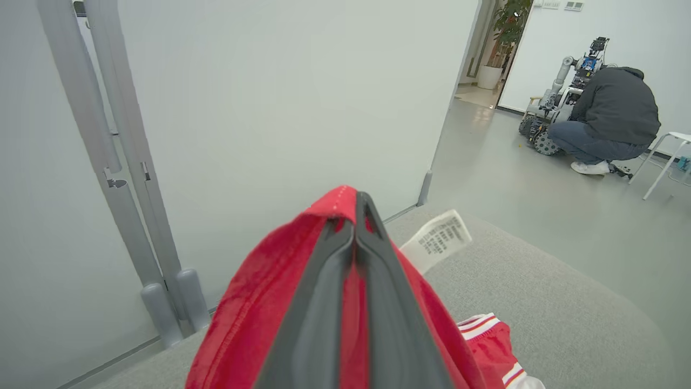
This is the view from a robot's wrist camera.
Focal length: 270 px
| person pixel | [615, 108] |
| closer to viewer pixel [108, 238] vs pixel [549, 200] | pixel [108, 238] |
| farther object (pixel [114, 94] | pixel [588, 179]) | pixel [588, 179] |
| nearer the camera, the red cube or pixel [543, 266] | red cube not visible |
